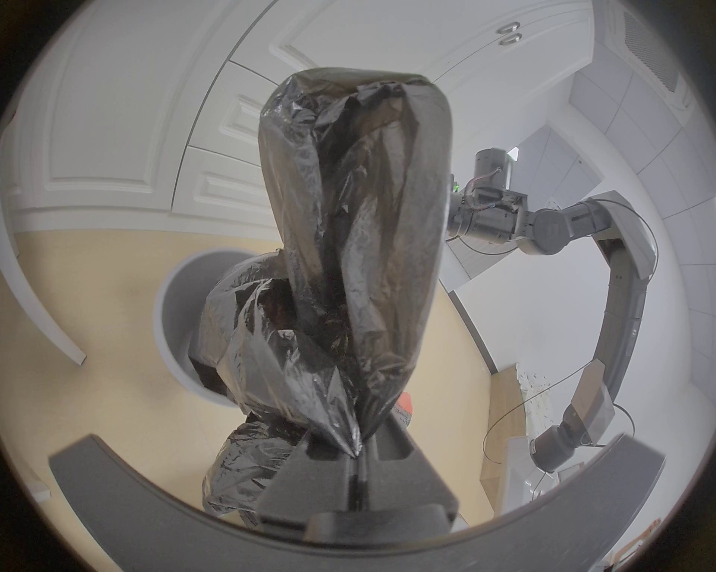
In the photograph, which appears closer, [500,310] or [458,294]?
[500,310]

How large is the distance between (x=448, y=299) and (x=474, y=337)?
53.3 cm

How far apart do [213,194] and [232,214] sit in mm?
91

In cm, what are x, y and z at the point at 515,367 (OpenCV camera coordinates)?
(162.4, 83.4, 152.6)

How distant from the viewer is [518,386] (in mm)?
1241

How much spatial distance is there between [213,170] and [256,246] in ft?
0.994

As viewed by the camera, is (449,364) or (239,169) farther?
(449,364)

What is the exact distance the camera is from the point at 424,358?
982 mm

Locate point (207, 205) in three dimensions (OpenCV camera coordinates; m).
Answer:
(-0.387, -0.208, 0.400)

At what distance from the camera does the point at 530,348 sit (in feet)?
5.067

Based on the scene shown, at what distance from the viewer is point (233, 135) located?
0.292 meters

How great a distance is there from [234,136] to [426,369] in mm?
1168

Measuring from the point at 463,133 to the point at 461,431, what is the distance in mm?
1438

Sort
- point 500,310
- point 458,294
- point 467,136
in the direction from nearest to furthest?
point 467,136 < point 500,310 < point 458,294

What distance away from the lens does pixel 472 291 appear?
196.9cm

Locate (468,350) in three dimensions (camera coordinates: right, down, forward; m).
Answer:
(1.030, 0.600, 1.583)

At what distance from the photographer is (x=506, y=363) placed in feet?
5.506

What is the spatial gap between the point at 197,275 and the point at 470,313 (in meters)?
2.316

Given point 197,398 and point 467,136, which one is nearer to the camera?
point 197,398

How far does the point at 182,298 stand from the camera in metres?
0.220

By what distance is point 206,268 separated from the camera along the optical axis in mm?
242

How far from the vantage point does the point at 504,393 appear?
1302mm

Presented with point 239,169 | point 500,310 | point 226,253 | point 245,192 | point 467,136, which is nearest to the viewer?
point 226,253
